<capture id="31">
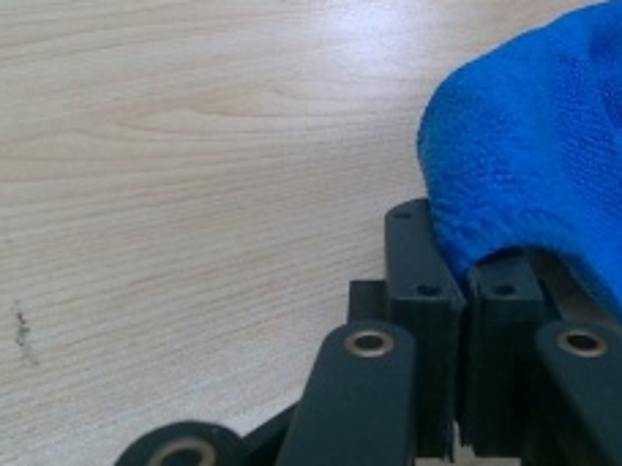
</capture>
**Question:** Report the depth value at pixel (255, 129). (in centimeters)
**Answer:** 20.3

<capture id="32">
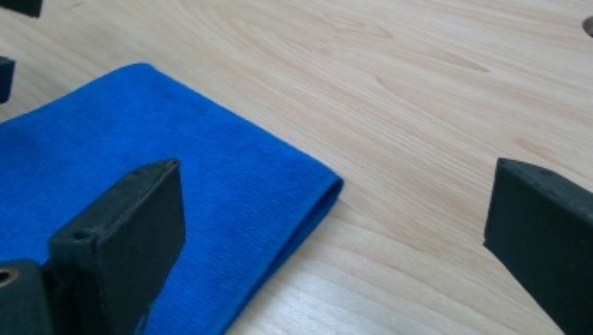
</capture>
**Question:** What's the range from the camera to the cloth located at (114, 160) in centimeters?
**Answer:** 18.0

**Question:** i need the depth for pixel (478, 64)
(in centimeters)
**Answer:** 25.0

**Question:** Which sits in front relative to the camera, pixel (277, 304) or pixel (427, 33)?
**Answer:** pixel (277, 304)

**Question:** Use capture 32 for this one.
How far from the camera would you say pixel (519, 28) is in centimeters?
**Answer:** 27.5

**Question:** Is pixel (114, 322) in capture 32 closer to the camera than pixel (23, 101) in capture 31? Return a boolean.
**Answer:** true

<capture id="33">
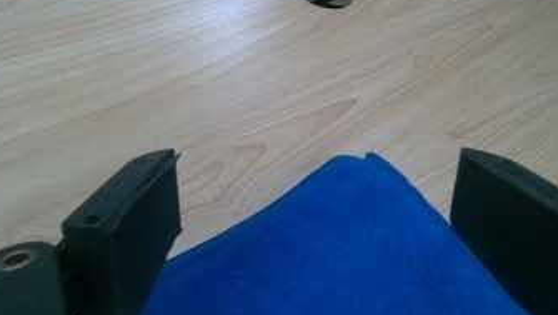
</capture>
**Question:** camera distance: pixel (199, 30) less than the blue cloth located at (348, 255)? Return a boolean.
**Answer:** false

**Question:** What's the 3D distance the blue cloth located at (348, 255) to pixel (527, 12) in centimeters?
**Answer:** 32.2

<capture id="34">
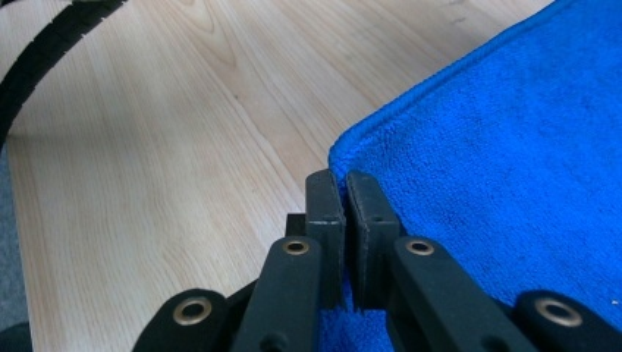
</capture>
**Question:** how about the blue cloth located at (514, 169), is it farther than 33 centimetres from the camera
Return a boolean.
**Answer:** false

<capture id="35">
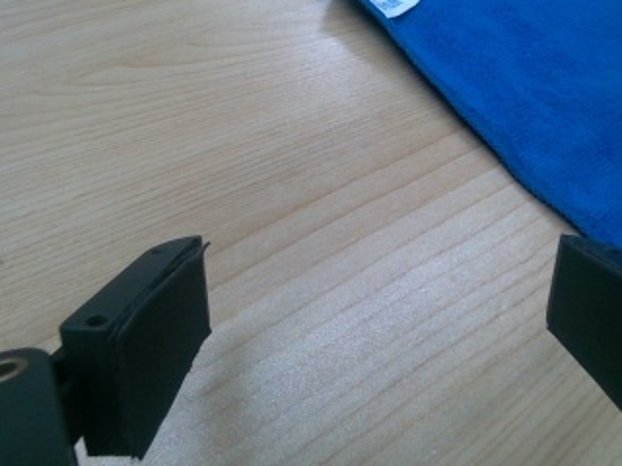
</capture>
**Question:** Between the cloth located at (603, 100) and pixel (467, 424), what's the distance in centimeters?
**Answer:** 14.9

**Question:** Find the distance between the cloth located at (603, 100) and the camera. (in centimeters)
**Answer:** 17.1

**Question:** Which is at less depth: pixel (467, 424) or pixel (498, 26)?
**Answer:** pixel (467, 424)

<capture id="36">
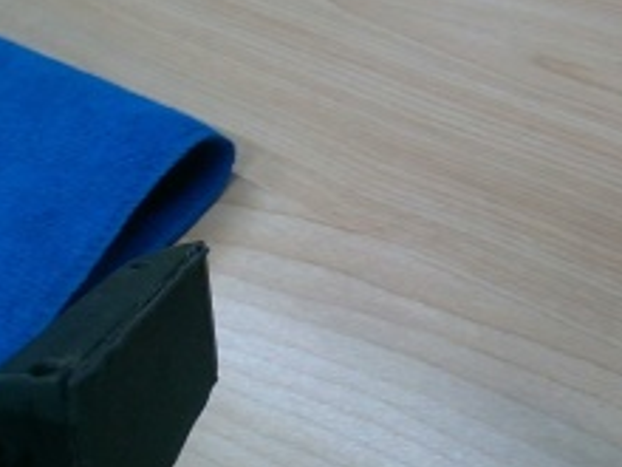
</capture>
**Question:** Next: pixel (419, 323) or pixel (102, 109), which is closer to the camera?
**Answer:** pixel (419, 323)

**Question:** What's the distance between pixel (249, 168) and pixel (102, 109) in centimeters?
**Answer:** 4.5

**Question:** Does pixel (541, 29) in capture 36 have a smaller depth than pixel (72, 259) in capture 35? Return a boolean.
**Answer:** false

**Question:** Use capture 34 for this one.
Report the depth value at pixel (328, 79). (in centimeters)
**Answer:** 20.0

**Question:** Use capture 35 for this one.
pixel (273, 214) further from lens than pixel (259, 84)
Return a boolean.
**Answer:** false

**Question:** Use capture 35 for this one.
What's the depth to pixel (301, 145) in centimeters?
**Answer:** 16.0

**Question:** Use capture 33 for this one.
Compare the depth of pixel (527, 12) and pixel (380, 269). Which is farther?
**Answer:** pixel (527, 12)

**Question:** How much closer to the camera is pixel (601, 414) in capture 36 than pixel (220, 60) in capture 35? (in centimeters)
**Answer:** 5.4

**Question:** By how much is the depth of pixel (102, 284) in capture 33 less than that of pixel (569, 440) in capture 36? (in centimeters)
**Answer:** 6.4

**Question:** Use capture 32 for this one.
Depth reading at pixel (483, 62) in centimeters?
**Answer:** 25.0

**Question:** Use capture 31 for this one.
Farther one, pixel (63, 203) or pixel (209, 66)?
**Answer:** pixel (209, 66)

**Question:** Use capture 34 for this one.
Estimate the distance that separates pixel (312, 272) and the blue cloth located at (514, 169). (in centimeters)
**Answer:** 14.2

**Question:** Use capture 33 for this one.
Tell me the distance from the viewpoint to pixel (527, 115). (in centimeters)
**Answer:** 25.1

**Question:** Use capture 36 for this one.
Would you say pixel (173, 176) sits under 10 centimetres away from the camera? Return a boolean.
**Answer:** false

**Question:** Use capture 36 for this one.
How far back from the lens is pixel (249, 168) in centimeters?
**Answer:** 19.9

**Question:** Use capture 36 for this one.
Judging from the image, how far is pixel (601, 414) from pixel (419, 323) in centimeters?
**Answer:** 4.8

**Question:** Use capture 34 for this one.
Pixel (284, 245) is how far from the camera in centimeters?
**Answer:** 7.2

